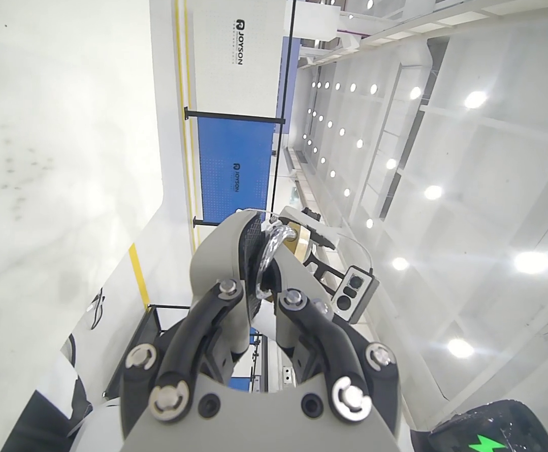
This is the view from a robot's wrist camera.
Which one is farther, camera-wise: pixel (88, 11) or pixel (509, 448)?
(A) pixel (509, 448)
(B) pixel (88, 11)
-> A
What's the distance between pixel (102, 330) and pixel (82, 325)?
(A) 0.25 metres
(B) 0.13 metres
-> A
Could you tell me how far apart pixel (4, 160) and pixel (88, 11) really are?
(A) 0.42 metres
(B) 0.75 metres
(C) 0.13 metres
(D) 0.23 metres
-> D
Which is nearer to the camera, would you say: pixel (4, 160) or pixel (82, 325)?
(A) pixel (4, 160)
(B) pixel (82, 325)
-> A
distance from pixel (401, 49) to pixel (509, 448)?
(A) 38.31 metres
(B) 20.41 metres
(C) 10.87 metres
(D) 5.79 metres
-> C
Give me the range from the camera to pixel (401, 49).
(A) 8.28 metres
(B) 5.18 metres
-> A
which is deeper pixel (102, 330) or pixel (505, 52)
(A) pixel (102, 330)
(B) pixel (505, 52)
-> B
